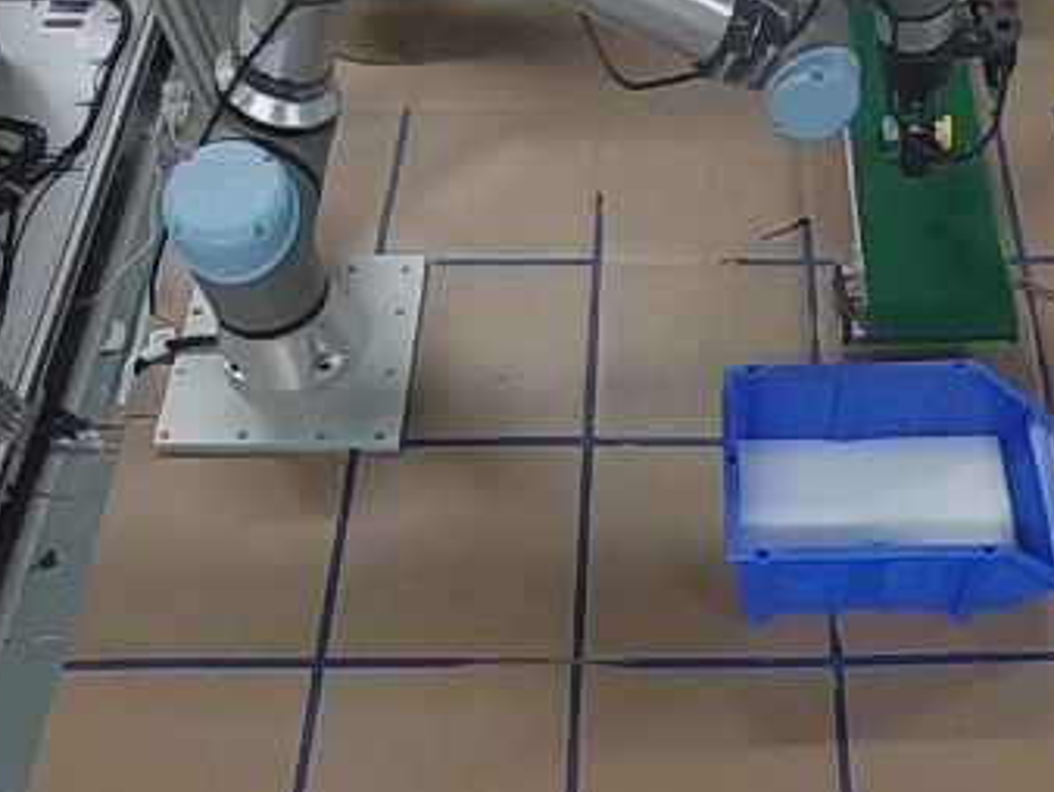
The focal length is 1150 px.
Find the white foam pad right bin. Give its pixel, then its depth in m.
(815, 491), 1.116 m
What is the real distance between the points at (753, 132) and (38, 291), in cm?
147.6
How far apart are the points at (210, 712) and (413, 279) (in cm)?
51.2
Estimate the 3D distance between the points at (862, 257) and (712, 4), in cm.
42.1
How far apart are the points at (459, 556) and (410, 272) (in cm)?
35.8
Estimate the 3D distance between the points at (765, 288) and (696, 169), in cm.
19.7
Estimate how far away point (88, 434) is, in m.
2.136
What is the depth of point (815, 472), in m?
1.124
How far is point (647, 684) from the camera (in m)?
1.054
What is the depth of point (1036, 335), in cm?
124.0
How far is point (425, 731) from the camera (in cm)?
103.2
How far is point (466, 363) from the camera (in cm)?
122.8
